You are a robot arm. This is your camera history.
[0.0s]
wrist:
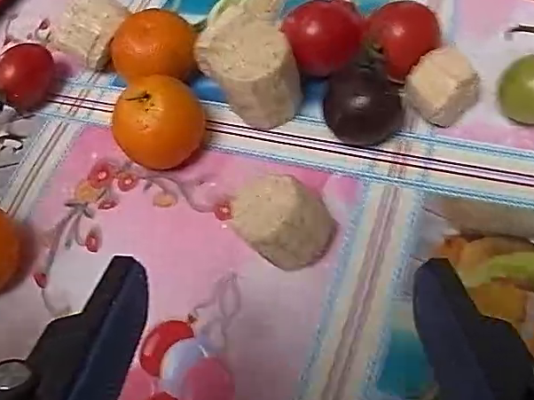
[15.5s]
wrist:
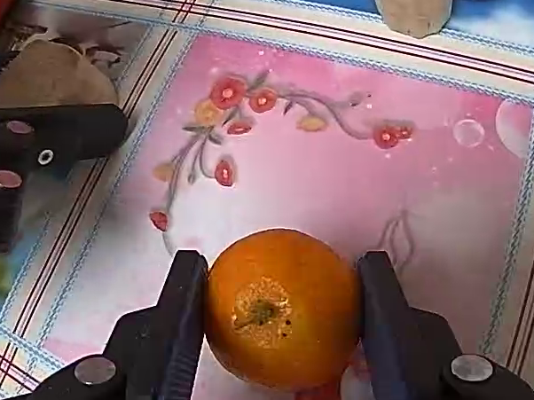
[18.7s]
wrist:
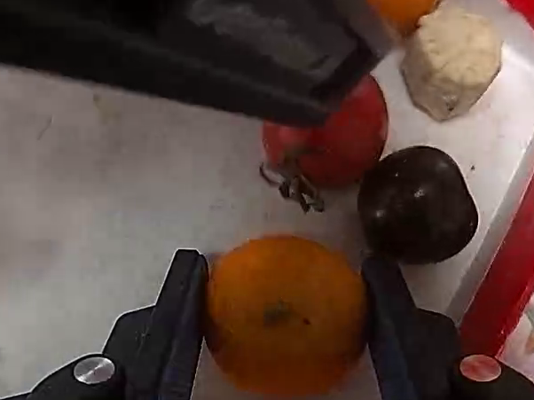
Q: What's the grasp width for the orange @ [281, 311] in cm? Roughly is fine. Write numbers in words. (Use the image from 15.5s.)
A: Three centimetres
